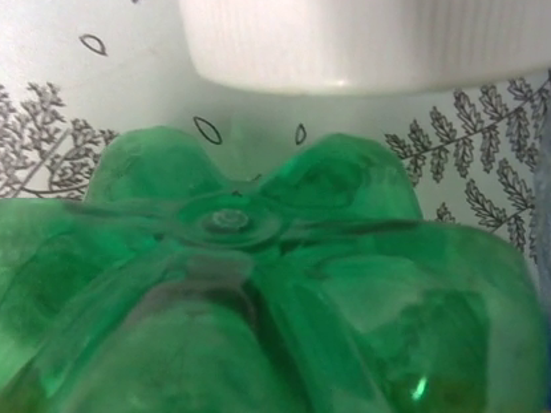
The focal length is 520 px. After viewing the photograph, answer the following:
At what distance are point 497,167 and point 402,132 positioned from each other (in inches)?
0.72

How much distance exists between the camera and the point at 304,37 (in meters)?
0.040

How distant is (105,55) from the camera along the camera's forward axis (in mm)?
76

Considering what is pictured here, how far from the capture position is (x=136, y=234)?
0.065m

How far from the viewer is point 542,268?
10.1cm

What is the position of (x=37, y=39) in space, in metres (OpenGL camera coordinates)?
(-0.035, 0.025, -0.074)

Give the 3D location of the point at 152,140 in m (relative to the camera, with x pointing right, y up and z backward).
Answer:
(-0.019, 0.010, -0.078)

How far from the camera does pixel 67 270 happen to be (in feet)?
0.196

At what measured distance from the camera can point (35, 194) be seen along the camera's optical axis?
8.4cm

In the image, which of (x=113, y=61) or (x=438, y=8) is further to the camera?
(x=113, y=61)

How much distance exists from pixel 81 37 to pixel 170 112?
0.056ft

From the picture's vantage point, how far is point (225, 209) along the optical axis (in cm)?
7.4

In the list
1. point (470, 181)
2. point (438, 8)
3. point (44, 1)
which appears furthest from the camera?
point (470, 181)

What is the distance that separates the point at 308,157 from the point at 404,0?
4.5cm

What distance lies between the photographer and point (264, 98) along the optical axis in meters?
0.082

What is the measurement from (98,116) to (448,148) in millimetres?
57

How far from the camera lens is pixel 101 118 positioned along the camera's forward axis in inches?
3.16

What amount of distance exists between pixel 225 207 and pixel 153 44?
27 millimetres

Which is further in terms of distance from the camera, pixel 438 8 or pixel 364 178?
pixel 364 178

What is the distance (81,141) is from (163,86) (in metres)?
0.016

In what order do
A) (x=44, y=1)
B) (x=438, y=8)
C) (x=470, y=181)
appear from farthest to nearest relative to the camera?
(x=470, y=181) > (x=44, y=1) > (x=438, y=8)

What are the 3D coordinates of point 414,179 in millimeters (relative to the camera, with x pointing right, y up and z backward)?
(23, 5, -91)

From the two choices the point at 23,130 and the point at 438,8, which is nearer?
the point at 438,8
